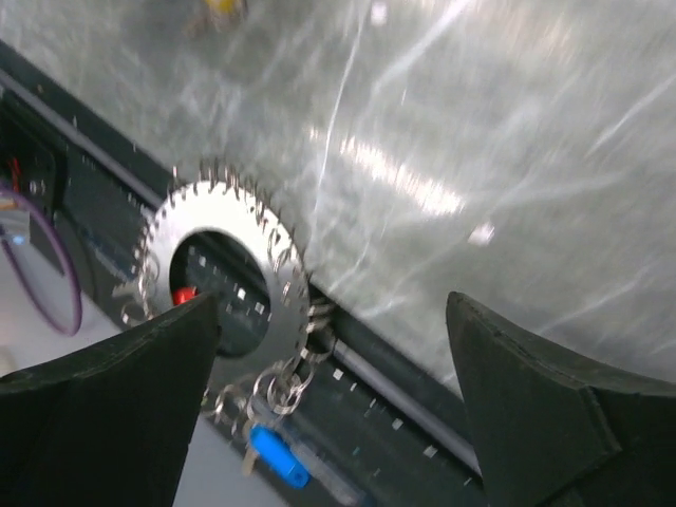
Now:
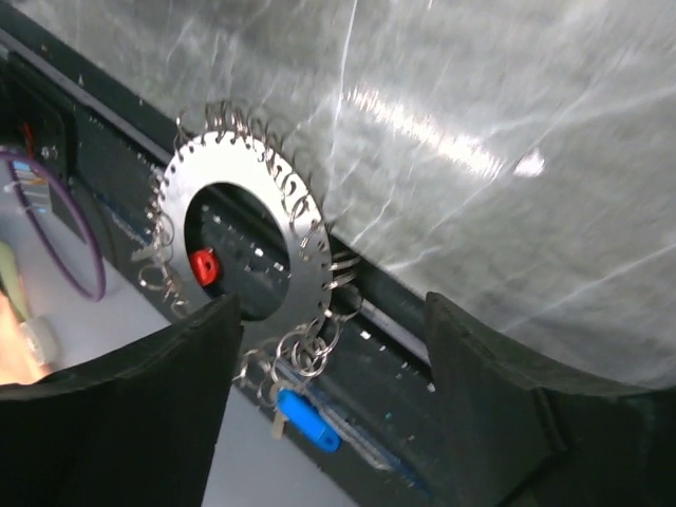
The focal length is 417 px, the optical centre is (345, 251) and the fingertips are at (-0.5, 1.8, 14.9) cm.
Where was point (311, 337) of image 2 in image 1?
[286, 375]
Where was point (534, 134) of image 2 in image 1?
[485, 209]
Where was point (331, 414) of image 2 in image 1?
[302, 449]
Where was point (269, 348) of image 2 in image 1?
[246, 384]
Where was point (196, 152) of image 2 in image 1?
[188, 199]
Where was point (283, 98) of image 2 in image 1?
[273, 160]
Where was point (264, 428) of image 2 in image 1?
[235, 464]
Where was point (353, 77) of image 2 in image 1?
[336, 148]
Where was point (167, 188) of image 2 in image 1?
[156, 230]
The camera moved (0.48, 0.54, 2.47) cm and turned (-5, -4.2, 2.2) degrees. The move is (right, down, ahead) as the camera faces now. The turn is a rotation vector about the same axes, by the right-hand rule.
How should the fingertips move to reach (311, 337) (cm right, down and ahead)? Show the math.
Match in image 1: (286, 375)
Lens distortion: small
With the camera's turn undone = (286, 375) rotated by (5, 4.2, -2.2) degrees = (322, 337)
Parallax in x = 322 - 311 = 11 px
Pixels from centre = 322 - 345 = -23 px
Depth = (focal length * move right - pixels from centre * move ahead) / parallax = (417 * 0.48 - (-23) * 2.47) / 11 = (200.16 - (-56.81)) / 11 = 256.97 / 11 = 23.4 cm
Right of the camera = (x - centre x) * depth / focal length = (311 - 345) * 23.4 / 417 = -1.9 cm
Down from the camera = (y - centre y) * depth / focal length = (337 - 251) * 23.4 / 417 = 4.8 cm
Offset = (right, down, depth) - fingertips = (-1.9, 4.8, 23.4) - (-0.5, 1.8, 14.9) = (-1.4, 3.0, 8.5) cm
Between the fingers? no
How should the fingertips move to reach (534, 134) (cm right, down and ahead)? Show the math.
Match in image 1: (485, 209)
Lens distortion: small
With the camera's turn undone = (485, 209) rotated by (5, 4.2, -2.2) degrees = (520, 164)
Parallax in y = 164 - 134 = 30 px
Pixels from centre = 164 - 251 = -87 px
Depth = (focal length * move down - pixels from centre * move ahead) / parallax = (417 * 0.54 - (-87) * 2.47) / 30 = (225.18 - (-214.89)) / 30 = 440.07 / 30 = 14.7 cm
Right of the camera = (x - centre x) * depth / focal length = (534 - 345) * 14.7 / 417 = 6.7 cm
Down from the camera = (y - centre y) * depth / focal length = (134 - 251) * 14.7 / 417 = -4.1 cm
Offset = (right, down, depth) - fingertips = (6.7, -4.1, 14.7) - (-0.5, 1.8, 14.9) = (7.2, -5.9, -0.2) cm
Between the fingers? no
